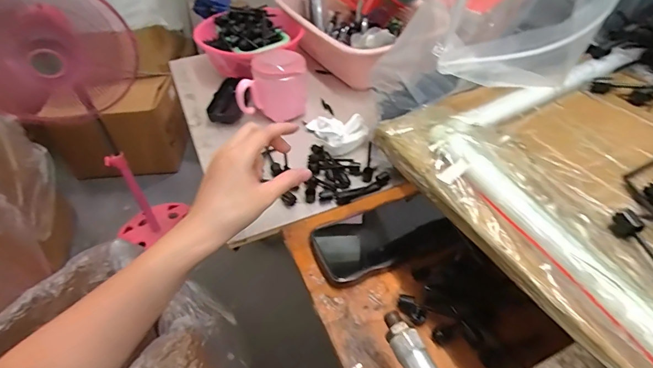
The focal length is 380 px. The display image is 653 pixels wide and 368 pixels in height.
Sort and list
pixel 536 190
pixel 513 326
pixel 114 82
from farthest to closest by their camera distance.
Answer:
pixel 114 82 > pixel 513 326 > pixel 536 190

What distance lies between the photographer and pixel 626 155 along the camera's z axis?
32.7 centimetres

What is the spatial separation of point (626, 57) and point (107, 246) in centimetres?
87.0

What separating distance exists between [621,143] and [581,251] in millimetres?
156

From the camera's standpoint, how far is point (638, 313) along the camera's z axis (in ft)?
0.695

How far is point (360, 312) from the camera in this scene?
1.249 feet

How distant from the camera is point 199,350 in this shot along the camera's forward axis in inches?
24.21

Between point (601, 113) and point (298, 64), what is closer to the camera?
point (601, 113)

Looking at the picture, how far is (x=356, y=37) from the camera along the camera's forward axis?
0.675 meters

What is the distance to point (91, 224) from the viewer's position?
1.435m

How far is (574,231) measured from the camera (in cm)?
26.2

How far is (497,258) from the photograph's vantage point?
27.2 cm

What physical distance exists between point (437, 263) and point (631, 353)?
0.202m

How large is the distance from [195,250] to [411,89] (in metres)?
0.304

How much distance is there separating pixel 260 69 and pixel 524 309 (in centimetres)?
44.6

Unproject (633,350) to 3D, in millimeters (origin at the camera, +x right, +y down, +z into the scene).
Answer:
(167, 90, 208)

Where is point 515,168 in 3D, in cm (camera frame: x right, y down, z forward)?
(15.2, -1.3, 30.9)

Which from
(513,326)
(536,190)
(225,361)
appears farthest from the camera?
(225,361)

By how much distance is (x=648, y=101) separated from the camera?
0.380 m

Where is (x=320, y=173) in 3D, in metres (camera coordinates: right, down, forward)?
(-0.009, -0.015, 0.522)

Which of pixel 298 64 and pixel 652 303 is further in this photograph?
pixel 298 64

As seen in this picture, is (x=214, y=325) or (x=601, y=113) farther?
(x=214, y=325)

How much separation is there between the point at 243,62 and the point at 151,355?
1.605ft
